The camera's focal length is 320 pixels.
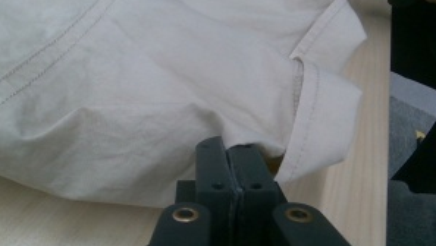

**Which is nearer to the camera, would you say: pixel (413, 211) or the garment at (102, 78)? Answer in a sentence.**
Of pixel (413, 211) and the garment at (102, 78), nearest the camera position is the garment at (102, 78).

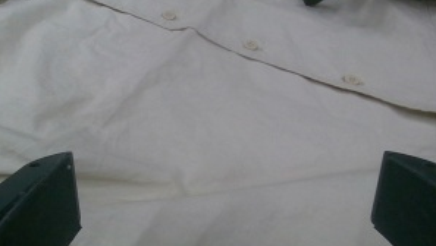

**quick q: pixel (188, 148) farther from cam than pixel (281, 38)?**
no

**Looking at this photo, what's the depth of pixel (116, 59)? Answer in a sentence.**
The range from the camera to pixel (116, 59) is 8.8 inches.

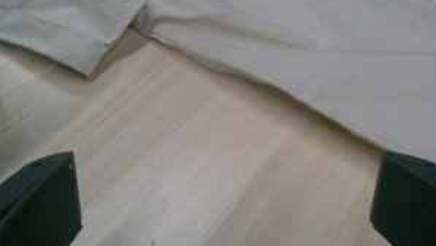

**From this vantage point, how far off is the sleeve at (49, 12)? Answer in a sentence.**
The z-distance from the camera to the sleeve at (49, 12) is 6.4 inches.

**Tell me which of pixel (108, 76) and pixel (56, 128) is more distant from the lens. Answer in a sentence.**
Seen from the camera, of pixel (108, 76) and pixel (56, 128) the further one is pixel (108, 76).

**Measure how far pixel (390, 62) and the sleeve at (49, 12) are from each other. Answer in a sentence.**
From pixel (390, 62) to the sleeve at (49, 12) it is 7.2 inches.

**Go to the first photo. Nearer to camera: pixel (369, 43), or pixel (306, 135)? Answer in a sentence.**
Measured from the camera, the closer of pixel (369, 43) and pixel (306, 135) is pixel (306, 135).

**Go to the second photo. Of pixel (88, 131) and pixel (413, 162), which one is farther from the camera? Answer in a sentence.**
Comparing pixel (88, 131) and pixel (413, 162), the more distant object is pixel (88, 131).

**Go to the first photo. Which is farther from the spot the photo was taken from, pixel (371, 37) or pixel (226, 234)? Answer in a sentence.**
Of pixel (371, 37) and pixel (226, 234), the one with the larger depth is pixel (371, 37).

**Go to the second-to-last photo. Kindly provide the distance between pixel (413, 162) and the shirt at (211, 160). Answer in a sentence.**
The actual distance between pixel (413, 162) and the shirt at (211, 160) is close to 4.3 inches.

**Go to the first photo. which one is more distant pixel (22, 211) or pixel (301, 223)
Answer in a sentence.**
Of the pair pixel (22, 211) and pixel (301, 223), the one farther out is pixel (22, 211).

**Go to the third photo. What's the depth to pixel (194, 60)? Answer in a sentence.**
Measured from the camera, pixel (194, 60) is 7.0 inches away.

